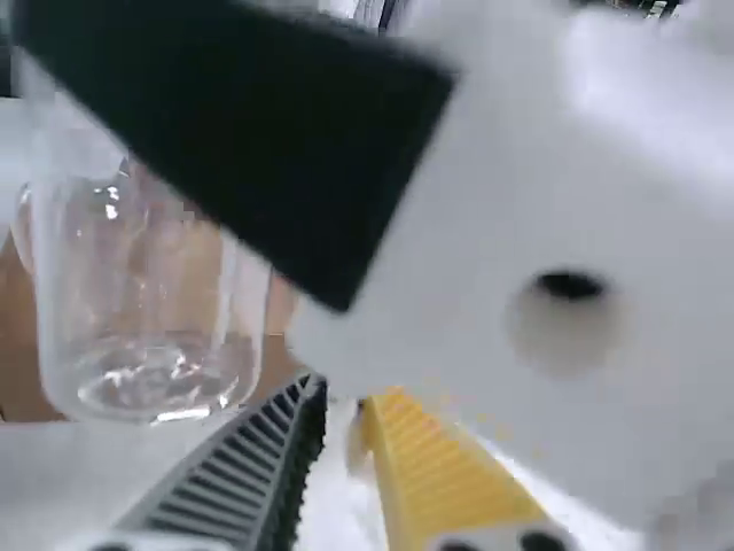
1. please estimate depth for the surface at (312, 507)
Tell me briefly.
8.0 in.
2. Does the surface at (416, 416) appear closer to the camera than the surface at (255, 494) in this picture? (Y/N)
N
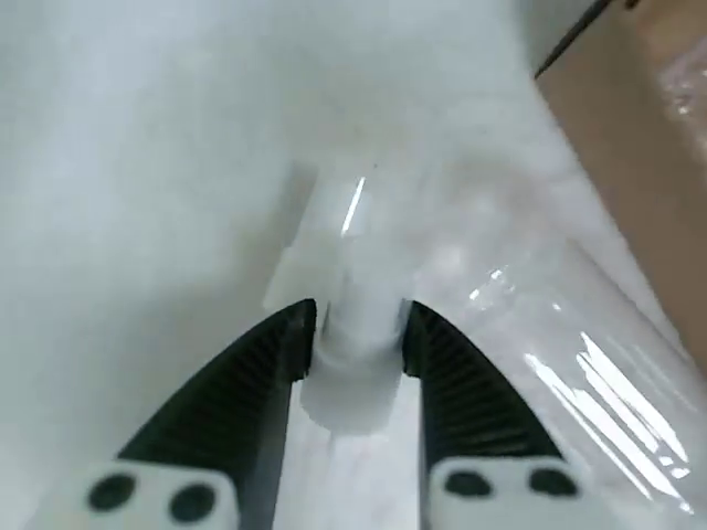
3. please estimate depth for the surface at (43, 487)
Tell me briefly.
6.2 in.
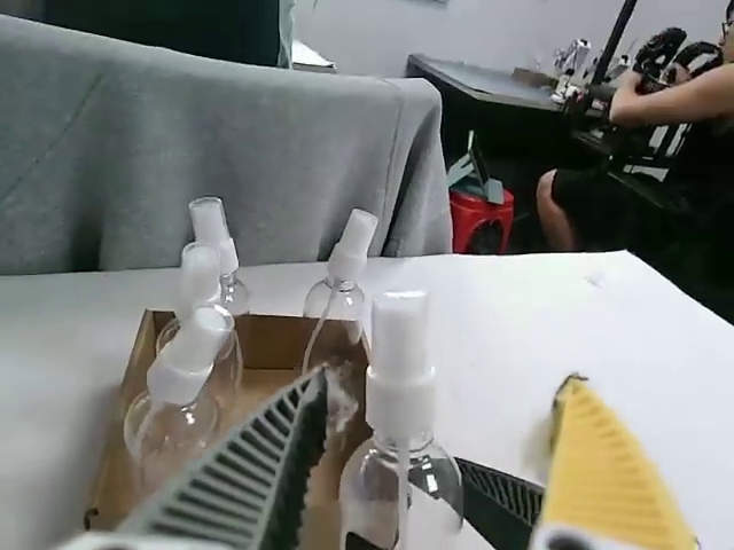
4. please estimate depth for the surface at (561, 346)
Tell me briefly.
20.1 in.
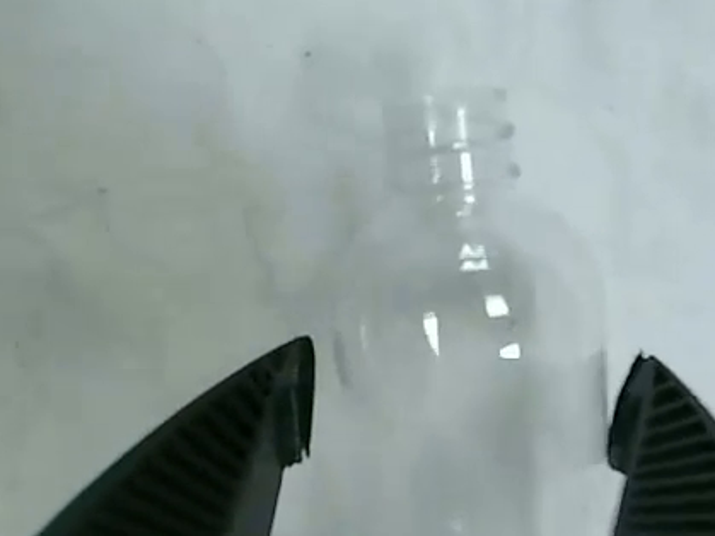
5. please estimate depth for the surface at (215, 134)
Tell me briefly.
5.6 in.
